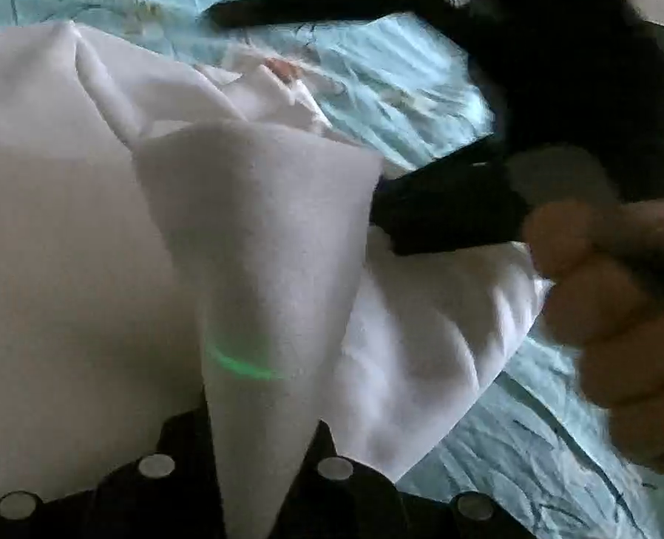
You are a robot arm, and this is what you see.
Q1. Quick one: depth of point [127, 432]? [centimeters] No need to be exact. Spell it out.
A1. Eleven centimetres

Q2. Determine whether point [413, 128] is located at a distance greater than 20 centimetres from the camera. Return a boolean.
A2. True

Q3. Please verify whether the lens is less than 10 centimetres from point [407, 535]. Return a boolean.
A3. True

